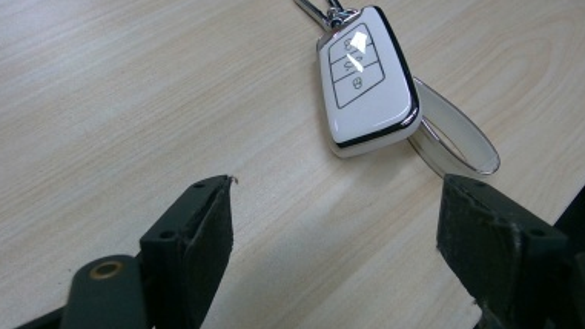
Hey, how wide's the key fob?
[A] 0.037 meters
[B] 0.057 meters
A
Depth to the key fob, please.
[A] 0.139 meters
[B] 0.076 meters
A
